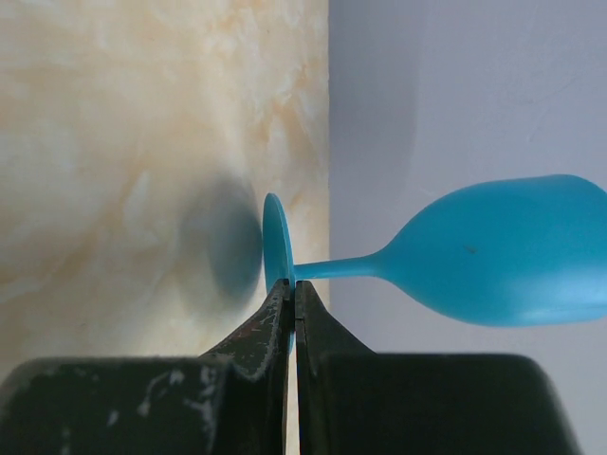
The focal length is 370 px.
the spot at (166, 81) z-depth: 12.7 cm
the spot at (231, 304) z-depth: 18.8 cm
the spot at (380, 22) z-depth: 28.1 cm
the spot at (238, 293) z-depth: 19.2 cm
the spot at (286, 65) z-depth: 20.0 cm
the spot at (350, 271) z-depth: 17.6 cm
